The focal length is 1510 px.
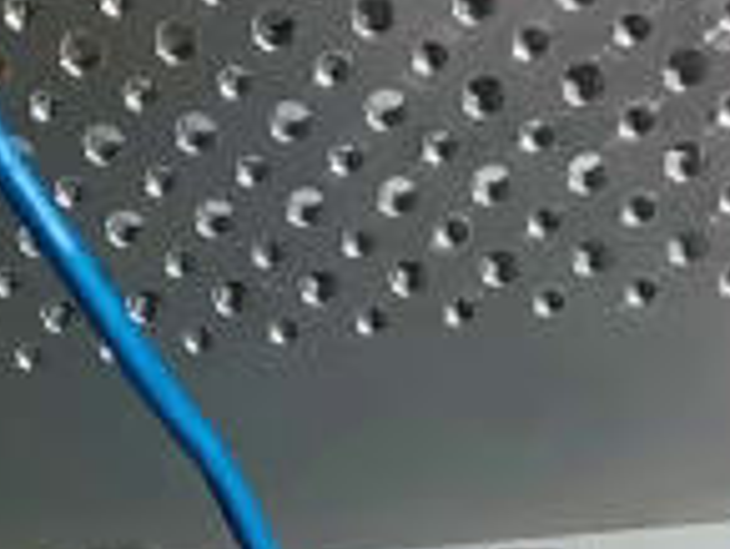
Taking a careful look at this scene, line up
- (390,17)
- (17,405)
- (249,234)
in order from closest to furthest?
(390,17) < (249,234) < (17,405)

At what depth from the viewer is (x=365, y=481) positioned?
0.365 metres

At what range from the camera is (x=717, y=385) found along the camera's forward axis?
1.148 ft

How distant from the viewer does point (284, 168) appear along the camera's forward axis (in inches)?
12.82

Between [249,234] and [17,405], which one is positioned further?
[17,405]

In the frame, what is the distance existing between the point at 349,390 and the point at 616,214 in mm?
74

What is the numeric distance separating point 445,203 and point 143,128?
66 millimetres

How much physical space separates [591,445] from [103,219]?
0.413ft

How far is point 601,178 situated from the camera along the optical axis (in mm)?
327

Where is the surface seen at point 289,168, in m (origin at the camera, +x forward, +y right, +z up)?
(0.326, -0.016, 0.022)

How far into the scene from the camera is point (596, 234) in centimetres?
33.2

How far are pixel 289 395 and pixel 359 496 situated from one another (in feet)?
0.110

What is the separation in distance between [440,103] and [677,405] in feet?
0.308

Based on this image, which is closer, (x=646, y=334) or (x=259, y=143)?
(x=259, y=143)

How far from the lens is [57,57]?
0.315 m

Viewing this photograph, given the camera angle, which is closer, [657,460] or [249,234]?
[249,234]

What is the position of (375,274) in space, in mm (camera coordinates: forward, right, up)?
(337, 2, 0)

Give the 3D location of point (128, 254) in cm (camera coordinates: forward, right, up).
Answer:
(33.6, -5.3, 0.4)

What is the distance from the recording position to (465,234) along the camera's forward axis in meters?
0.334

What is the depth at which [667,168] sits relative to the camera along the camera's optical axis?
32.4cm

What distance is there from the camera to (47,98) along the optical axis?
1.062 ft

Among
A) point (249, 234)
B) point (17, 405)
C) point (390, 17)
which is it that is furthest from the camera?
point (17, 405)
